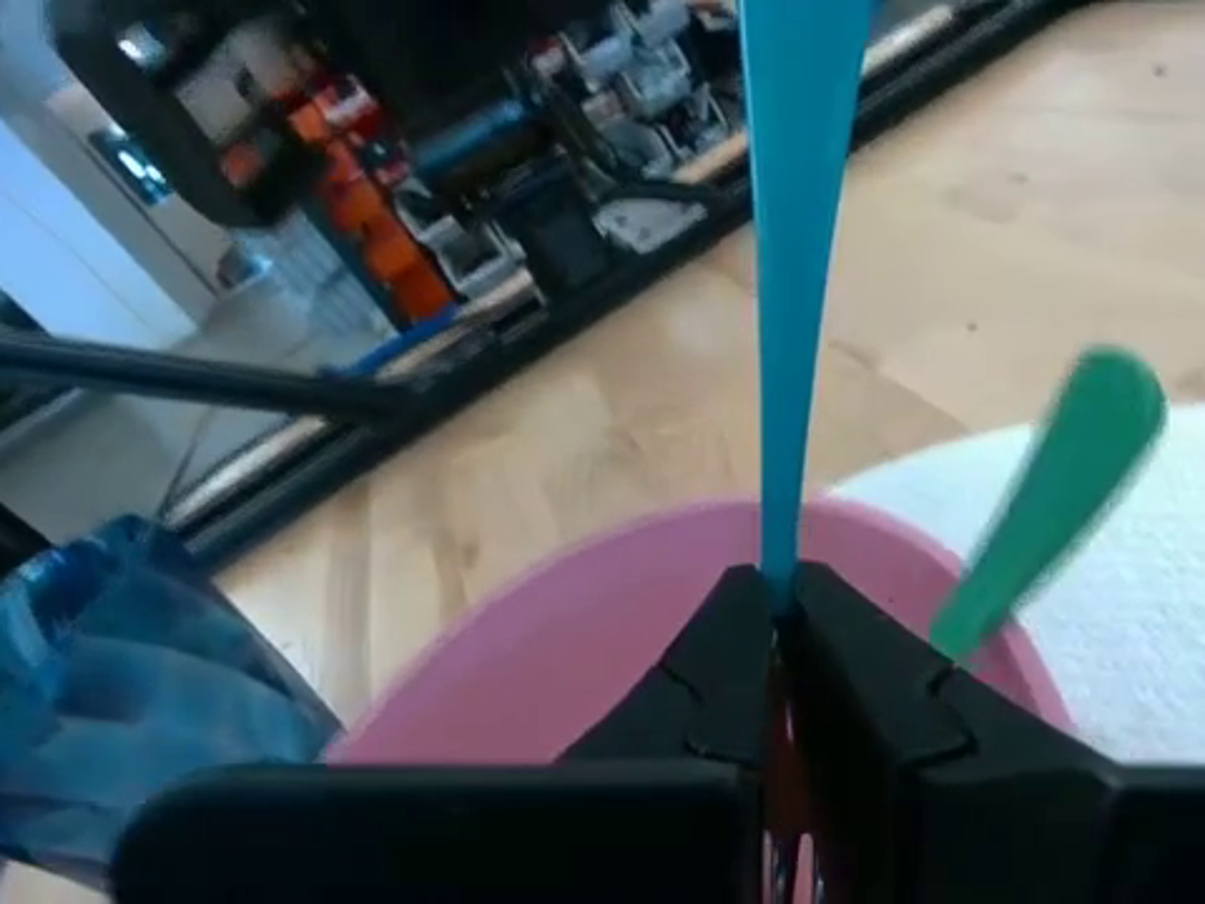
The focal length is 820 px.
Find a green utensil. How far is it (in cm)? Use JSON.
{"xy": [1103, 425], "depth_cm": 10.8}
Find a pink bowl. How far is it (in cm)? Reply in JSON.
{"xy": [523, 676], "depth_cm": 18.7}
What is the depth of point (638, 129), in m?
2.027
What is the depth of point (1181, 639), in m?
0.181
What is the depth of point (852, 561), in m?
0.154
